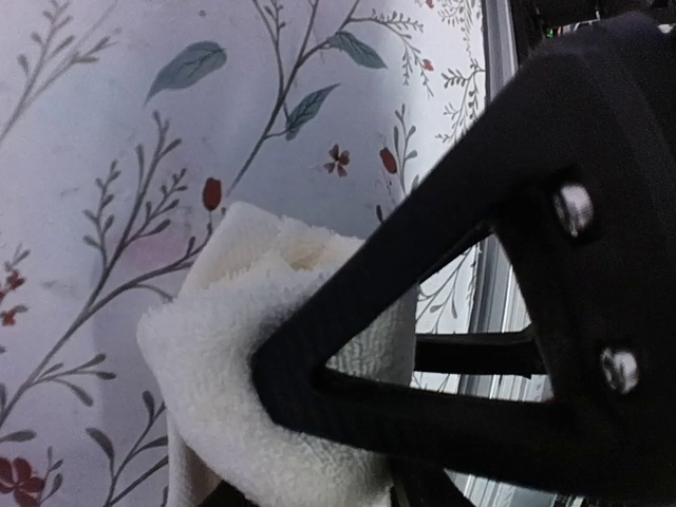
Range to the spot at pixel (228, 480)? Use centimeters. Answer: 6.1
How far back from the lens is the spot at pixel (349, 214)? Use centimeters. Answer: 11.9
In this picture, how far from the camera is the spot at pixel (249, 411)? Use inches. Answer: 2.6
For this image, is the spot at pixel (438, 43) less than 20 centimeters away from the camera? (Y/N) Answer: Y
